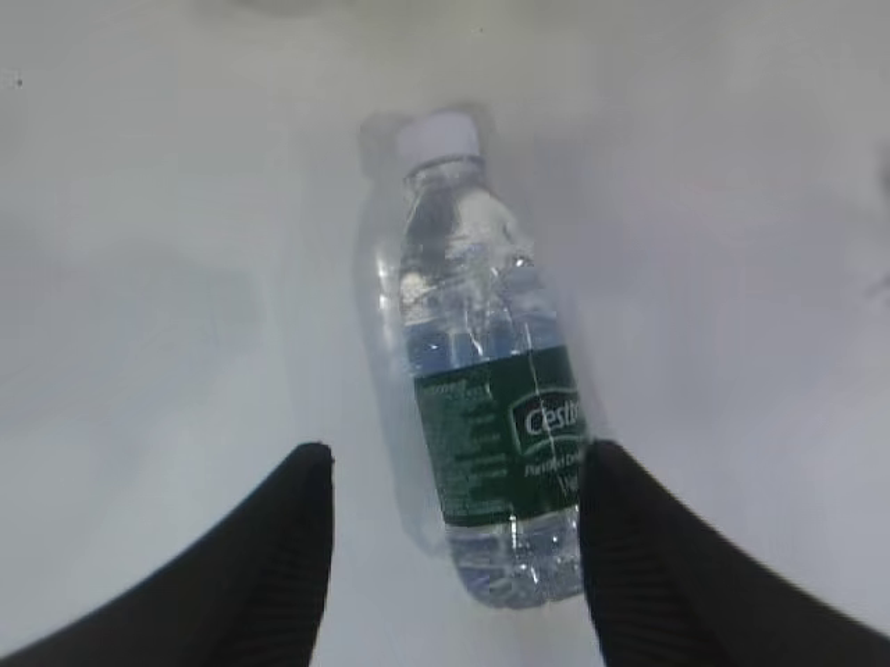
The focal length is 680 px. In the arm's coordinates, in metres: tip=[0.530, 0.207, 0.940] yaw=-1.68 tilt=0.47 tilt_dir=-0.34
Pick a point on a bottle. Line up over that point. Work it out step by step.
Bottle: at (488, 416)
Going straight down, the gripper lands at: (403, 423)
Error right in the image ≈ 0.025 m
Error up in the image ≈ 0.007 m
Image right, in the arm's axes = (cos(yaw), sin(yaw)) = (cos(-1.68), sin(-1.68)) = (-0.109, -0.994)
Image up, in the arm's axes = (-sin(yaw), cos(yaw)) = (0.994, -0.109)
Move = error right × image right + error up × image up = 0.025 × (-0.109, -0.994) + 0.007 × (0.994, -0.109) = (0.004, -0.026) m
Target = tip + move = (0.530, 0.207) + (0.004, -0.026) = (0.534, 0.181) m
Distance to move = √(0.004² + (-0.026)²) = 0.026 m
Lined up before moving (within 0.02 m)? 0.026 ≥ 0.02, so no
